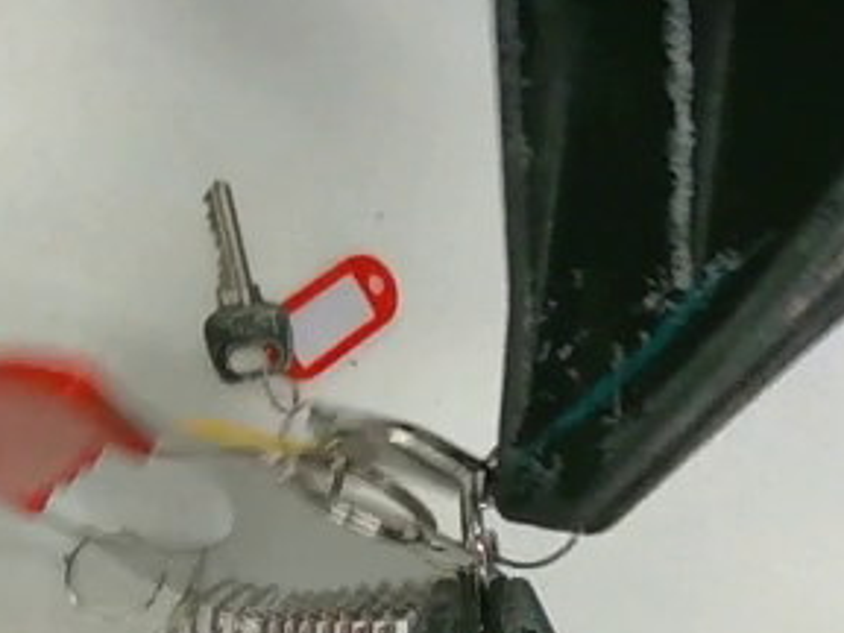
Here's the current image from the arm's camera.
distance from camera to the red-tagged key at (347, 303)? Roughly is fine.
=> approx. 324 mm
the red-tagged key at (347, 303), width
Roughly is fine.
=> approx. 22 mm
